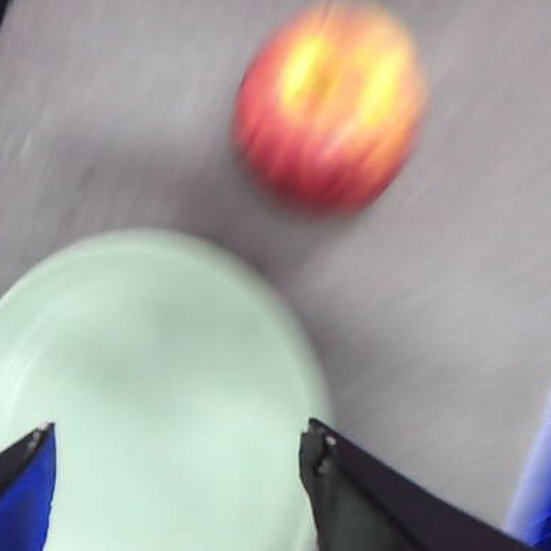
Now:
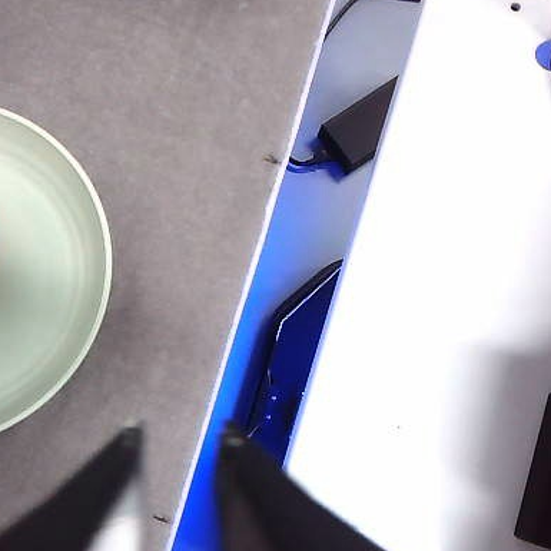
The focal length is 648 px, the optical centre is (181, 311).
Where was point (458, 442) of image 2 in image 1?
out of view
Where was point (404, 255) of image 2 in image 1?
out of view
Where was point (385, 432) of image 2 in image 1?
out of view
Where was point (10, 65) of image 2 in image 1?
[217, 179]
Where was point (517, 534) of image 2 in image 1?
out of view
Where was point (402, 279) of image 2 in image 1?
out of view
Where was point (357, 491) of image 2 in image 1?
out of view
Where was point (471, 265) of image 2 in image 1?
out of view
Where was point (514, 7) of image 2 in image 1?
out of view
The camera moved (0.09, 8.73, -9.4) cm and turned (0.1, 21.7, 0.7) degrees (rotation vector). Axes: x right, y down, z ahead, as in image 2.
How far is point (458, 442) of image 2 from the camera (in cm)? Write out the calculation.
In image 1: out of view, so can't triangulate
Depth by eye ≈ 35.9 cm
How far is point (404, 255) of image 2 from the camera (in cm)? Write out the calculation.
In image 1: out of view, so can't triangulate
Depth by eye ≈ 37.1 cm
